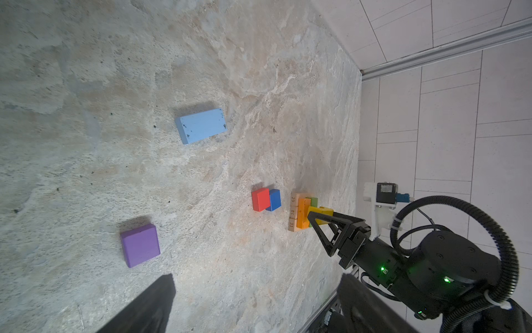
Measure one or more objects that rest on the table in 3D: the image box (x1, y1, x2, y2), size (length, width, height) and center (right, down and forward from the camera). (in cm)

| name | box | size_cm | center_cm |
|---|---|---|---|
| purple block | [121, 224, 160, 268] | [3.1, 2.9, 1.6] | [-12.9, 7.3, 18.0] |
| blue block | [175, 109, 227, 145] | [6.0, 2.8, 1.5] | [-8.1, -4.7, 23.2] |

